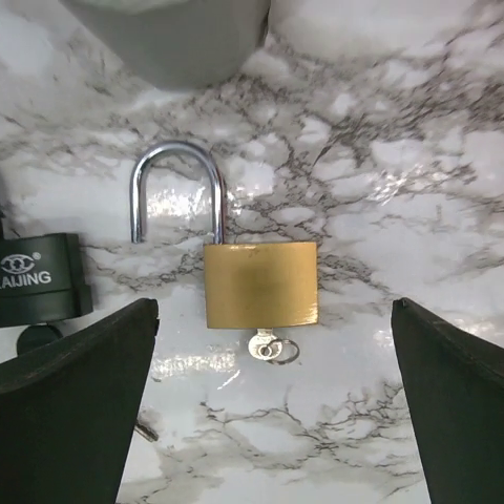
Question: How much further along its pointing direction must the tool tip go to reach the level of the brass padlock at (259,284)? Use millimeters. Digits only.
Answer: 60

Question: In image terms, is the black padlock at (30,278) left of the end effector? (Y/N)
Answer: Y

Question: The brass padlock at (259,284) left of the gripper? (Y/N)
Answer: Y

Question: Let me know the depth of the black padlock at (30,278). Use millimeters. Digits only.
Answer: 221

